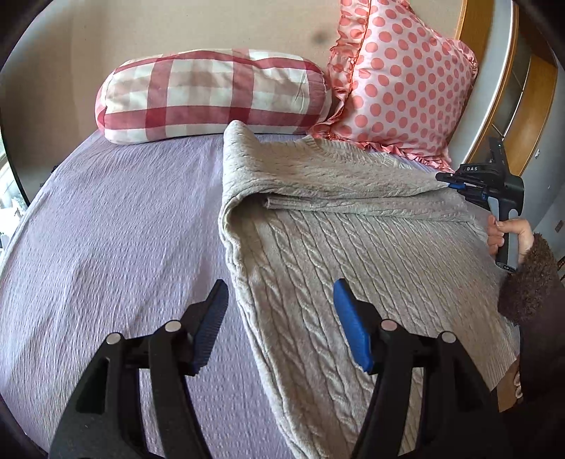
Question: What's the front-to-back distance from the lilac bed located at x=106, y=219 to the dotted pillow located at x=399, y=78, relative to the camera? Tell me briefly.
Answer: by 5.8 inches

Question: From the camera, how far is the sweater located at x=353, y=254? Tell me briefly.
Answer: Maybe 8.2 inches.

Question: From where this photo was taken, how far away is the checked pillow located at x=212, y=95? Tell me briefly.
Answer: 10.9 inches or so.

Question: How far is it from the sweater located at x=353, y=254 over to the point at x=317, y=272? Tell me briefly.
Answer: Somewhere around 1.9 inches.

